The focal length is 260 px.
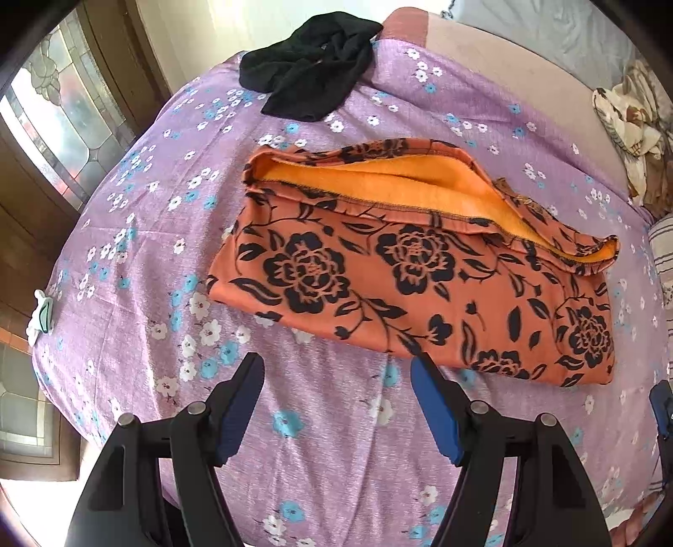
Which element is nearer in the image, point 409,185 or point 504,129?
point 409,185

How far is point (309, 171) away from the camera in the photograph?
0.808ft

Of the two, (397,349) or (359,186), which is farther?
(359,186)

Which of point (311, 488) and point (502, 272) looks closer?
point (311, 488)

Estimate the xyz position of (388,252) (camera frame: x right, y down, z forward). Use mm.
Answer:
(50, -33, 233)

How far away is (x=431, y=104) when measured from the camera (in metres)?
0.390

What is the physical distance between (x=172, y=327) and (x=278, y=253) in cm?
13.9

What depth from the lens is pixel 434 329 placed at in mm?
209

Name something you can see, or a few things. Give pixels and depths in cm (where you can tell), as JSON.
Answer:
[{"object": "purple flowered sheet", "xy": [327, 442], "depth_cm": 19.1}, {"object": "crumpled black garment", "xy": [311, 63]}]

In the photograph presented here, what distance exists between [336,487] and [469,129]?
0.543m

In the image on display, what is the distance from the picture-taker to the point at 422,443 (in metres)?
0.188

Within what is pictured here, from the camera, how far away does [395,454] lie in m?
0.185

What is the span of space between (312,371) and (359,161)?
20.3cm

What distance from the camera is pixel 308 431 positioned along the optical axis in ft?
0.640

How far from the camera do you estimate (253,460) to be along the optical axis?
18.2 cm

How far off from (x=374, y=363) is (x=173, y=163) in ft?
1.444

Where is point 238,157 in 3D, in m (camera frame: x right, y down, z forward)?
(-0.143, -0.193, 0.332)

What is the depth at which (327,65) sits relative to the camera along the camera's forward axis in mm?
354
